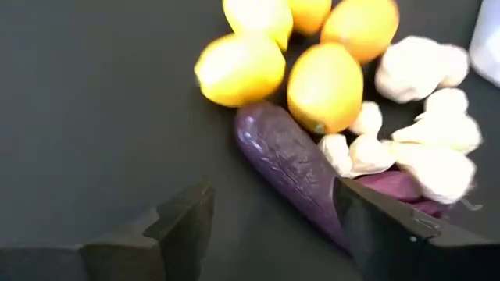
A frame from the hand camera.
**Question:** Suppose a half-photo thumbnail must include the whitish bulb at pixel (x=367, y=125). Which half, right or left, should it show? Format: JSON
**Answer:** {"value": "right"}

**Question:** Where would you grab the whitish bulb, its left or right side, to pull it out toward the nearest side edge of the image? Format: JSON
**Answer:** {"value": "right"}

